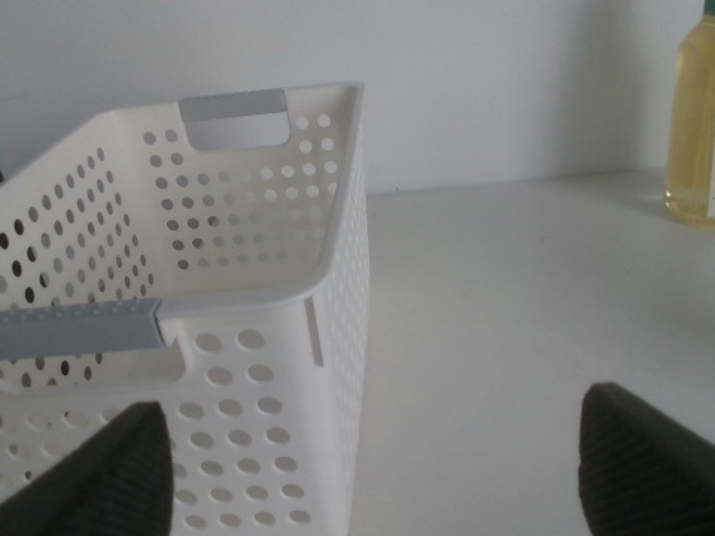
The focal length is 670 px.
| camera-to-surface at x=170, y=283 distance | 51.7 cm |
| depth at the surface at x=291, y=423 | 25.0 cm |
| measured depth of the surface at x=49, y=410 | 24.9 cm |
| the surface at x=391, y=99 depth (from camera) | 59.6 cm |
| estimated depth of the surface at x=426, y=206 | 60.5 cm |
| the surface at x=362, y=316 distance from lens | 41.0 cm |
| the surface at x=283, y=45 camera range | 57.5 cm |
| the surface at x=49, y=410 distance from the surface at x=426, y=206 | 41.1 cm |
